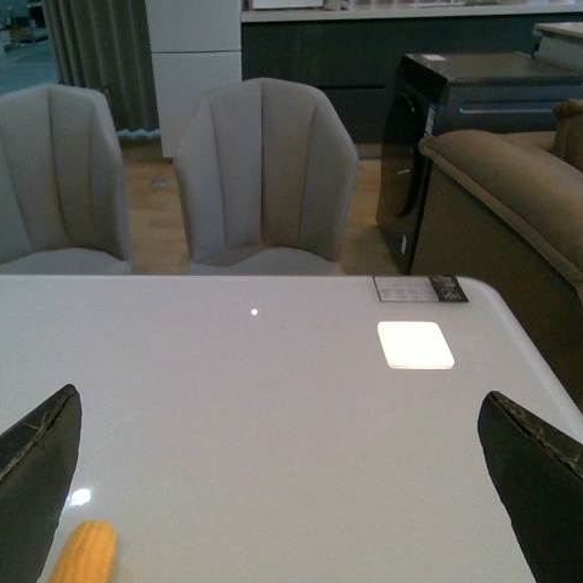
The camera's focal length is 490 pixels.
Wrist image vertical direction from the gripper axis for the corn @ x=84, y=553 - Down.
TCP to the corn @ x=84, y=553 along tool axis - 0.15m.
left or right from the fingertips to the corn @ x=84, y=553 - Left.
